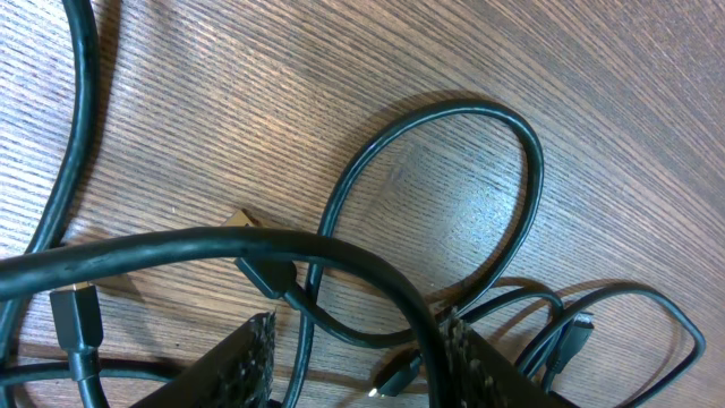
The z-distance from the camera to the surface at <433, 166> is 5.7in.
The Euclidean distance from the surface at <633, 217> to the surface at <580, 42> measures 4.1in.
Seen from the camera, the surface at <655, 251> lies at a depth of 8.3in.
